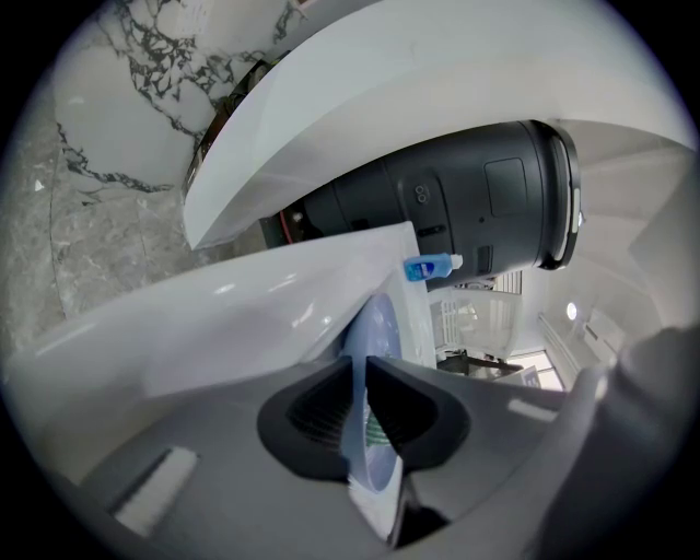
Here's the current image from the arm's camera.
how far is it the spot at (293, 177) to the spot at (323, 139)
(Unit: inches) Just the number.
5.5
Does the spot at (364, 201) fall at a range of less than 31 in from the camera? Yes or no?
yes
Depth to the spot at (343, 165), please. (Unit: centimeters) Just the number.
37.0
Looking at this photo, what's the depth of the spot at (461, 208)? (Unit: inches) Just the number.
15.7
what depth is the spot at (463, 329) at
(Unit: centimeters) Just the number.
76.8
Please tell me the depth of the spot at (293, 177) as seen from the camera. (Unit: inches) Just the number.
13.6
